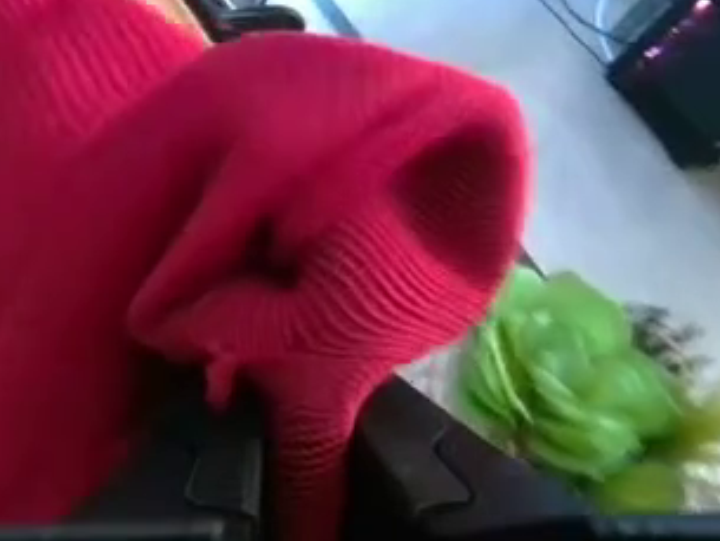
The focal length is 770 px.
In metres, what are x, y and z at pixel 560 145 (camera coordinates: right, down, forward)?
(0.622, -0.404, 2.579)

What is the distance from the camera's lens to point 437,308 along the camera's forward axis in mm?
88

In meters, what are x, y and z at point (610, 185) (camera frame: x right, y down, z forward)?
(0.767, -0.273, 2.575)

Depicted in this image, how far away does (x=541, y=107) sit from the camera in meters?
2.646

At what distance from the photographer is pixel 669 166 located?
2.810 meters

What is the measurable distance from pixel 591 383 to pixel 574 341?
0.020 meters

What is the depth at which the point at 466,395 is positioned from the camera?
1.176 feet

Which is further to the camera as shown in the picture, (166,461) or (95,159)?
(95,159)

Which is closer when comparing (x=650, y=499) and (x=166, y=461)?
(x=166, y=461)

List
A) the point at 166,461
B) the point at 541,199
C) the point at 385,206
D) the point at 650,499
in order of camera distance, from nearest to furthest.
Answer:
the point at 166,461, the point at 385,206, the point at 650,499, the point at 541,199

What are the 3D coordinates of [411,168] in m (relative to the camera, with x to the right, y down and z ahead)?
(0.005, -0.011, 0.088)

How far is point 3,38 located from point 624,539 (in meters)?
0.106

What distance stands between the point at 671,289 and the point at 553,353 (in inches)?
86.67

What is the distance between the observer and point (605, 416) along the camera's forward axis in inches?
13.50

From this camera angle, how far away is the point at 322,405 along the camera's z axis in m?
0.080

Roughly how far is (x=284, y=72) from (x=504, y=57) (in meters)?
2.772

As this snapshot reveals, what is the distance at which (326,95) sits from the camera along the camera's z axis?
86 millimetres

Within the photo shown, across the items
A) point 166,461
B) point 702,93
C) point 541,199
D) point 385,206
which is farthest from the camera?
point 702,93

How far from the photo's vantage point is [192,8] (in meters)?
0.607

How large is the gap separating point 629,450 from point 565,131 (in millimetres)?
2423

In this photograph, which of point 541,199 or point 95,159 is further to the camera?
point 541,199

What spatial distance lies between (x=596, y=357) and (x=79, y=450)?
0.295m

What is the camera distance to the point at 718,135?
9.171ft
